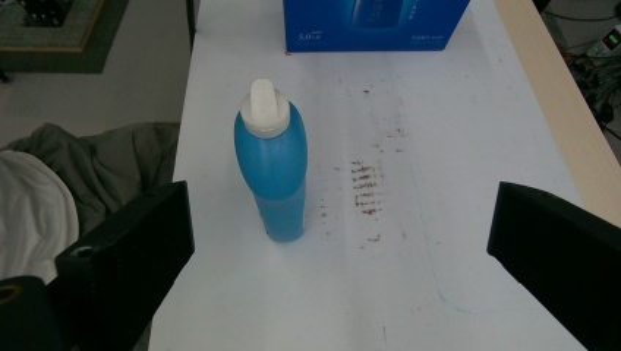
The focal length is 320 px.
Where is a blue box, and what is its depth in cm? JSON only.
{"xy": [328, 25], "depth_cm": 44.6}
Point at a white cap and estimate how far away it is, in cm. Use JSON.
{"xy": [264, 111], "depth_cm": 20.7}
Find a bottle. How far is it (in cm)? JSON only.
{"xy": [270, 135], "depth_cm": 21.5}
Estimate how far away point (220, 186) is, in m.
0.391
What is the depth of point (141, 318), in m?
0.069
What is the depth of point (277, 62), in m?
0.478
